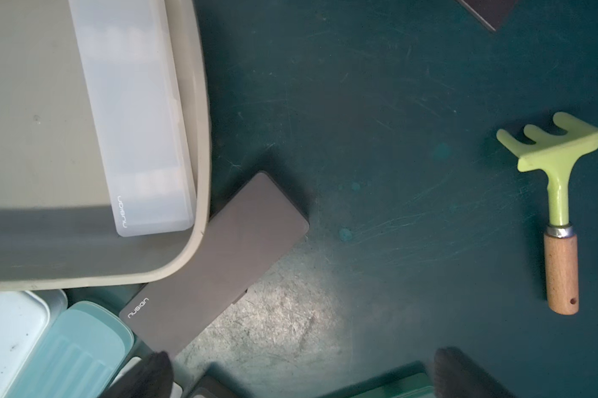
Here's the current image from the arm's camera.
Want the wooden handle closer to the image centre? Push it from which side, left or right? Right.
Suppose the wooden handle gets nudged to the right in the picture; would it end up more centred? No.
